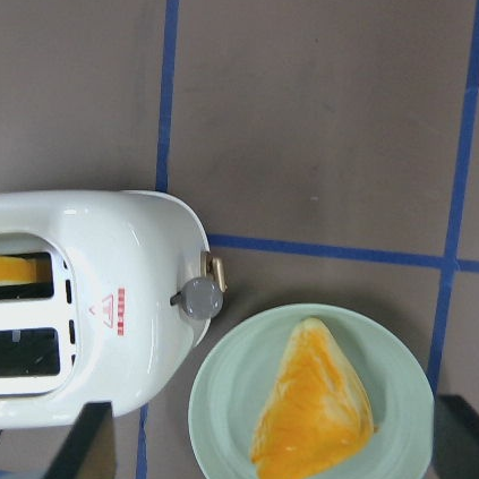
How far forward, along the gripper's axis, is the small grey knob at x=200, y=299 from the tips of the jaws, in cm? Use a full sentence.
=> The forward offset of the small grey knob at x=200, y=299 from the gripper's fingertips along the tool axis is 13.8 cm.
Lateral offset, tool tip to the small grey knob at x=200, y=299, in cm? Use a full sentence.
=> Taken left-right from the claw, the small grey knob at x=200, y=299 is located 3.0 cm to the left.
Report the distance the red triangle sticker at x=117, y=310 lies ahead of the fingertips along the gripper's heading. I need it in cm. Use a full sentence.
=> For the fingertips to be even with the red triangle sticker at x=117, y=310, the arm must advance 11.9 cm.
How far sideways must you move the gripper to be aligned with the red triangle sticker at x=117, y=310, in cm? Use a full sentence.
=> Relative to the jaws, the side-to-side position of the red triangle sticker at x=117, y=310 is 7.3 cm to the left.
